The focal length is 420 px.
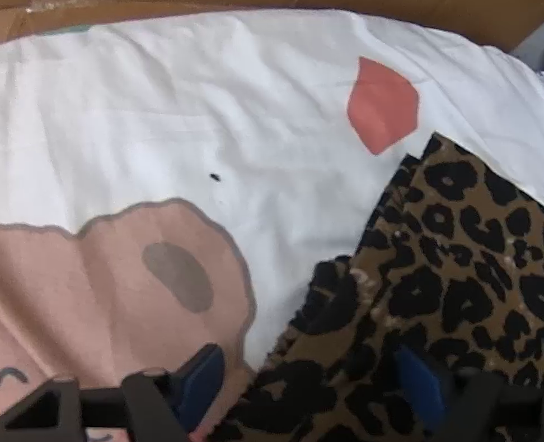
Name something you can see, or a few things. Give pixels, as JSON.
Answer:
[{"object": "white printed sheet", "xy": [146, 123]}]

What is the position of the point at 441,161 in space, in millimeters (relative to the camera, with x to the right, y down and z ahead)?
(96, -35, 222)

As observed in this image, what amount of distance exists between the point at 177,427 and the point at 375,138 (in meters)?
0.191

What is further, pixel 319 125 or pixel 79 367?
pixel 319 125

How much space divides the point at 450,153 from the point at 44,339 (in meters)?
0.229

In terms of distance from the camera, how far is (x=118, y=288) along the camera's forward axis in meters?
0.163

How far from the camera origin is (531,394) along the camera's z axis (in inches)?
3.02

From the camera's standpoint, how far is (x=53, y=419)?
0.081m

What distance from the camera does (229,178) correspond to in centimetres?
19.2

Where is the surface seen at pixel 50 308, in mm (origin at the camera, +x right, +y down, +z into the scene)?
(-93, 34, 152)

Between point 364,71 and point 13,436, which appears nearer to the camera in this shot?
point 13,436

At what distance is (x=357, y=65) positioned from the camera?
24.9 cm

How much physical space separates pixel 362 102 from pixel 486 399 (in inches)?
7.62

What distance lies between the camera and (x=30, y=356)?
0.140 m

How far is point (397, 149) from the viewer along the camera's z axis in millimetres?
226

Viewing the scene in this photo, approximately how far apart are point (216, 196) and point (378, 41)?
0.169m

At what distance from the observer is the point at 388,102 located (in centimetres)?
23.9

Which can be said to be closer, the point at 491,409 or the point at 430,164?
the point at 491,409
